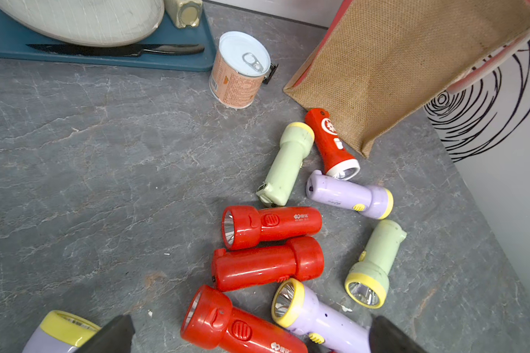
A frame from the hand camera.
You're trying to reach the pale green flashlight at pixel [273, 192]. Move left or right? Answer in a sentence.
For alignment with the pale green flashlight at pixel [273, 192], the direction of travel is right.

quick check: the lilac flashlight at pixel [369, 199] left or right of the tool tip
Answer in a sentence.
The side of the gripper that the lilac flashlight at pixel [369, 199] is on is the right.

Looking at this frame, should the TCP go left to align with the red flashlight at pixel [217, 324]? (yes/no)
yes

vertical offset, wrist-cam image, gripper line to the red flashlight at pixel [217, 324]
Answer in a sentence.
According to the wrist camera, the red flashlight at pixel [217, 324] sits relative to the claw's center line at 11 centimeters down.

Compute the distance along the gripper's forward axis from the finger tips to the red flashlight at pixel [217, 324]. Answer in a sentence.
The red flashlight at pixel [217, 324] lies ahead of the gripper tips, along the gripper axis, by 7 centimeters.

